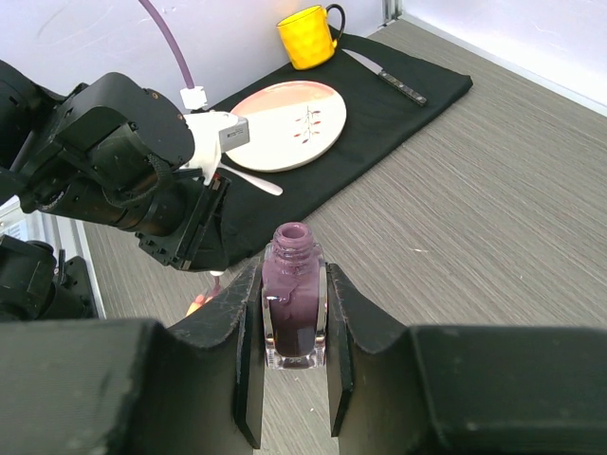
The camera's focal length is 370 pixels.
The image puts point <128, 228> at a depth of 30.8 cm.
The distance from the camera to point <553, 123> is 50.3 cm.
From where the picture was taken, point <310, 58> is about 66.8 cm away.
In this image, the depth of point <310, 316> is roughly 11.7 cm.
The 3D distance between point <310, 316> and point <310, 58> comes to 64.4 cm.
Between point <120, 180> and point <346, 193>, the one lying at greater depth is point <346, 193>.
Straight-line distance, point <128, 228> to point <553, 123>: 54.4 cm.
